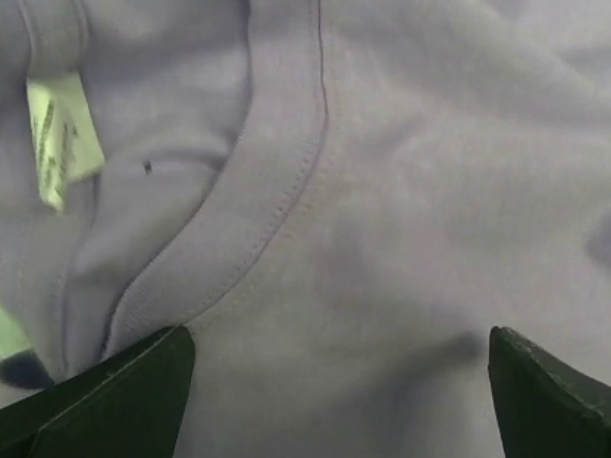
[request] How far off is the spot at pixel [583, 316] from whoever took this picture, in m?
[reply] The spot at pixel [583, 316] appears at a camera distance of 0.165 m.
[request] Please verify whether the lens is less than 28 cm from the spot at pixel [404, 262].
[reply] yes
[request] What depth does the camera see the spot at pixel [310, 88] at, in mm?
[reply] The camera sees the spot at pixel [310, 88] at a depth of 154 mm.
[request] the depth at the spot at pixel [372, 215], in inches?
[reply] From the lens, the spot at pixel [372, 215] is about 6.0 in away.
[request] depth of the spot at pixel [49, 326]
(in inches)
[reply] The camera sees the spot at pixel [49, 326] at a depth of 5.6 in.
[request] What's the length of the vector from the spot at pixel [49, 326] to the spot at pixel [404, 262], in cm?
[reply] distance from the spot at pixel [49, 326] to the spot at pixel [404, 262] is roughly 8.9 cm
